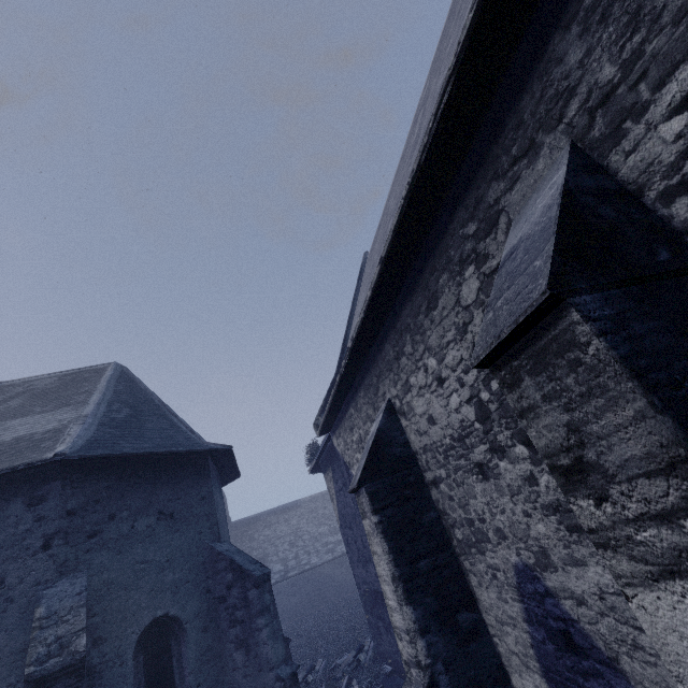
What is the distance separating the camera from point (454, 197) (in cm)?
356

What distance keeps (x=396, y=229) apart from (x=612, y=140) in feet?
6.61

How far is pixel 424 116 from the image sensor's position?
277 inches

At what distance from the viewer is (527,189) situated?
9.08 ft

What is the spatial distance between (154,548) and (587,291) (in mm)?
9192

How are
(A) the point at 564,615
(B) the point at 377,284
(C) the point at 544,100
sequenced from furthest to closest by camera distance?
(B) the point at 377,284
(A) the point at 564,615
(C) the point at 544,100

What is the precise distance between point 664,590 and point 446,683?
4.14 meters

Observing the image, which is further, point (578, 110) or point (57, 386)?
point (57, 386)

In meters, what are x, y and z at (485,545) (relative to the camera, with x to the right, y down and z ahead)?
(1.71, 2.44, 4.17)

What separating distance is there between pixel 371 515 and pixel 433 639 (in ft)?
5.13

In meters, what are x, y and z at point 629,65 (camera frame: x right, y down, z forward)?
(1.67, -1.63, 2.01)

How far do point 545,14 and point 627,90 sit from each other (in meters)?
0.90

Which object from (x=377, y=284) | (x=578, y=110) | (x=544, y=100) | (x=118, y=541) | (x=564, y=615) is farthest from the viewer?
(x=118, y=541)

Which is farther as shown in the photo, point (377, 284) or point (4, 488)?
point (4, 488)

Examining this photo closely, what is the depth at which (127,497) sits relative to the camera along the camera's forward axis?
763 centimetres

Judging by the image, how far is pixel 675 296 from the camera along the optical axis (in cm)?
166

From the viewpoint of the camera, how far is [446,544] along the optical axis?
489 cm

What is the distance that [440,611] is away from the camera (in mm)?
4465

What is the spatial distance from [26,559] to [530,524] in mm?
8319

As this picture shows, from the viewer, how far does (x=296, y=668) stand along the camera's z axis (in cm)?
732

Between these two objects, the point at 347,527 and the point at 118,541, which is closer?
the point at 118,541

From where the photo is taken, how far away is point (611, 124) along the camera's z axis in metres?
2.15

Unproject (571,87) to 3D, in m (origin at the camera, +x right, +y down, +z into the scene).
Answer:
(1.53, -1.73, 2.32)
